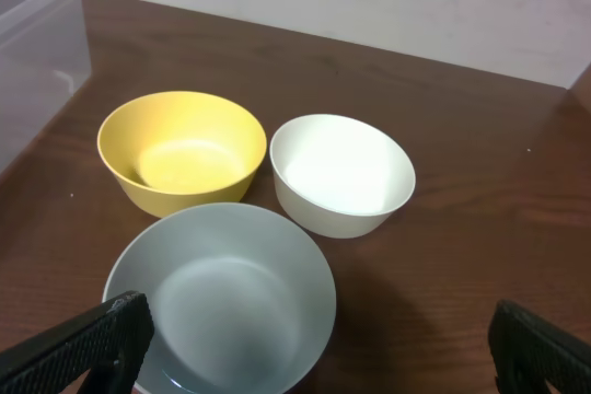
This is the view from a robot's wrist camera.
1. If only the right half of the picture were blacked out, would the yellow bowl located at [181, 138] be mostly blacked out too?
No.
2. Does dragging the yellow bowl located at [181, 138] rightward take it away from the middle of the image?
No.
